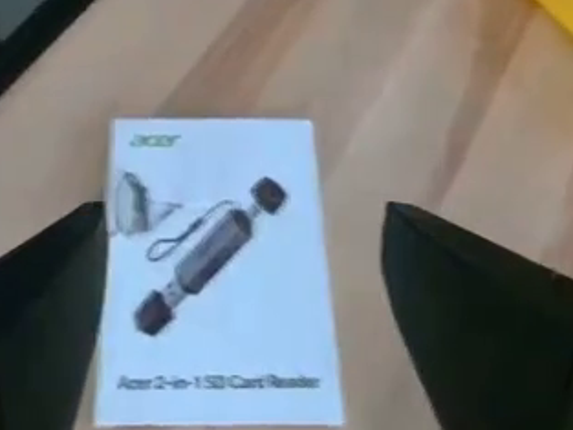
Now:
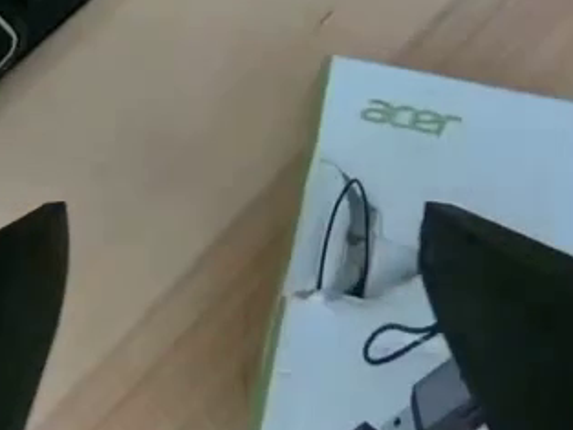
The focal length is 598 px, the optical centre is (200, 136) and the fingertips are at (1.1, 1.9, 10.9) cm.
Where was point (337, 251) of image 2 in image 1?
[128, 211]
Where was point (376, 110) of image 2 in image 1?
[137, 140]
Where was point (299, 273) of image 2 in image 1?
[110, 225]
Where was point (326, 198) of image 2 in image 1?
[119, 187]
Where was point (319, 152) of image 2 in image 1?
[113, 166]
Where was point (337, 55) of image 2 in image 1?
[116, 118]
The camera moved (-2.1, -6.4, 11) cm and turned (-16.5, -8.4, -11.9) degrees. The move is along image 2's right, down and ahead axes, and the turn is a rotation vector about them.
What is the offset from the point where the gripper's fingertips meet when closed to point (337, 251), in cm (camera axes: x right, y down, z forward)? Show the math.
Same point in image 1: (128, 211)
Lens distortion: small
Without the rotation = (128, 211) rotated by (16.5, 8.4, 11.9) degrees = (220, 31)
Shift in y = 31 - 251 = -220 px
Pixels from centre = 31 - 136 = -105 px
Depth = (focal length × move down - pixels from centre × move ahead) / shift = (598 × (-6.4) - (-105) × 11) / (-220) = (-3827.2 - (-1155)) / (-220) = -2672.2 / (-220) = 12.1 cm
Right of the camera = (x - centre x) × depth / focal length = (337 - 200) × 12.1 / 598 = 2.8 cm
Down from the camera = (y - centre y) × depth / focal length = (251 - 136) × 12.1 / 598 = 2.3 cm
From the fingertips = (right, down, depth) - fingertips = (2.8, 2.3, 12.1) - (1.1, 1.9, 10.9) = (1.7, 0.4, 1.2) cm
Would closing now pinch that exact spot? maybe
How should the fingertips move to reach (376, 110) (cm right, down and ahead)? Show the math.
Same point in image 1: (137, 140)
Lens distortion: small
Without the rotation = (137, 140) rotated by (16.5, 8.4, 11.9) degrees = (243, -40)
Shift in y = -40 - 110 = -150 px
Pixels from centre = -40 - 136 = -176 px
Depth = (focal length × move down - pixels from centre × move ahead) / shift = (598 × (-6.4) - (-176) × 11) / (-150) = (-3827.2 - (-1936)) / (-150) = -1891.2 / (-150) = 12.6 cm
Right of the camera = (x - centre x) × depth / focal length = (376 - 200) × 12.6 / 598 = 3.7 cm
Down from the camera = (y - centre y) × depth / focal length = (110 - 136) × 12.6 / 598 = -0.5 cm
From the fingertips = (right, down, depth) - fingertips = (3.7, -0.5, 12.6) - (1.1, 1.9, 10.9) = (2.6, -2.4, 1.7) cm
Would closing now pinch that exact spot? no
